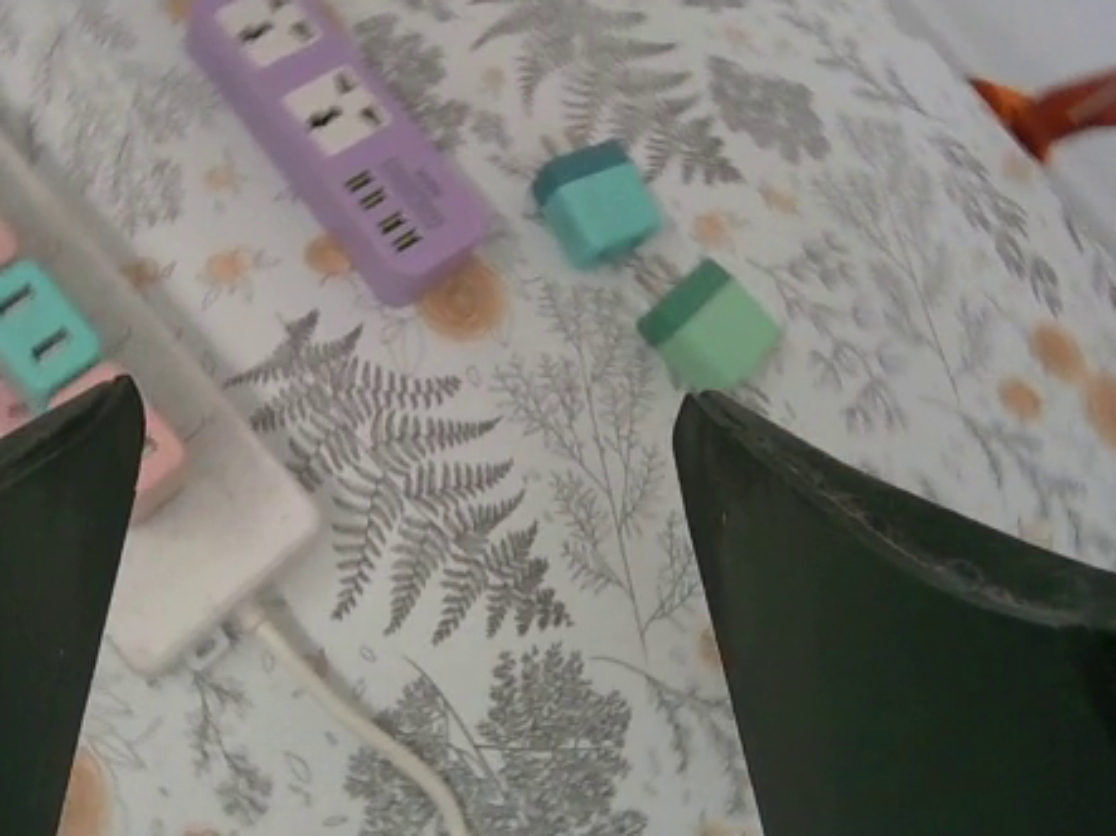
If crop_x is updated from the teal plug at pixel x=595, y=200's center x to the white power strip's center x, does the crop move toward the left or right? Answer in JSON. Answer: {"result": "left"}
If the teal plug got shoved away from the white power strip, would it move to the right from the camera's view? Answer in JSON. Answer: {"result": "yes"}
